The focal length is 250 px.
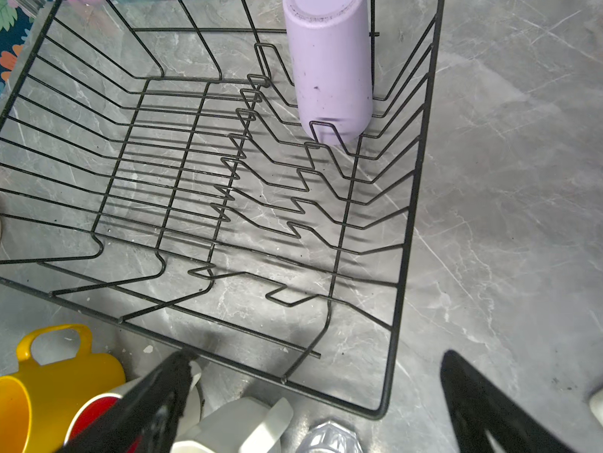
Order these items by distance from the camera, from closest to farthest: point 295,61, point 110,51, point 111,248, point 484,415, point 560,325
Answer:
point 484,415, point 295,61, point 560,325, point 111,248, point 110,51

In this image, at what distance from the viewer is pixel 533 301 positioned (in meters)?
0.237

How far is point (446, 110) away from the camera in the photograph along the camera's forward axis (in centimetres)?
29.3

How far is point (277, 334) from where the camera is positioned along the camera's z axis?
0.955 ft

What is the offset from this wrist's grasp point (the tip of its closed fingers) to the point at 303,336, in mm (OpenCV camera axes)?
(0, 66, 188)

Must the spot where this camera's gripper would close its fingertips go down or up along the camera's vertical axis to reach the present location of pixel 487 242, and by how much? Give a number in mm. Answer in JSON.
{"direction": "up", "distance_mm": 32}

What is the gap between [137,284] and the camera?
349 millimetres

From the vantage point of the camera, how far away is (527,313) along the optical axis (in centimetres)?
23.7

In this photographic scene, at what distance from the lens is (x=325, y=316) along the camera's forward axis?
0.927ft

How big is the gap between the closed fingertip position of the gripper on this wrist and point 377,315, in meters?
0.195

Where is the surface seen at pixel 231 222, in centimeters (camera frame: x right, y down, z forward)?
(-8.8, -0.6, 33.1)

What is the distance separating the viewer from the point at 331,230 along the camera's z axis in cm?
29.8

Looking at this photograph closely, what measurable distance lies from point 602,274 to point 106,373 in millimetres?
524

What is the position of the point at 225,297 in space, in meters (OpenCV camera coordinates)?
(-0.091, 0.080, 0.315)

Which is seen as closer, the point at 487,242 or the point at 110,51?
the point at 487,242

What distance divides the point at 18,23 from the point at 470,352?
101.1 centimetres

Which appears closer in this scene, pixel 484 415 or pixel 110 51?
pixel 484 415

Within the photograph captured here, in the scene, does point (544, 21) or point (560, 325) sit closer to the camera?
point (560, 325)

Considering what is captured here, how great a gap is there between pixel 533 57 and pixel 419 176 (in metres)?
0.265

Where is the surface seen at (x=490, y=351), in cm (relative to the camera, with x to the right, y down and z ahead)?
(18.1, 11.1, 23.8)

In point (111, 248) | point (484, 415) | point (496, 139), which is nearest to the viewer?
point (484, 415)

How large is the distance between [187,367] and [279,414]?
128 mm

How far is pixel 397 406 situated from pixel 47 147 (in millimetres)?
631

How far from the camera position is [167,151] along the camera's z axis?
37.9cm

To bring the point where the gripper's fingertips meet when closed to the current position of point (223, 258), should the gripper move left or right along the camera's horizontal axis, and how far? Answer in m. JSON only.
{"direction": "left", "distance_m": 0.100}

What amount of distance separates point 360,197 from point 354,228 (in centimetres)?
3.6

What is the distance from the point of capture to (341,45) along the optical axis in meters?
0.176
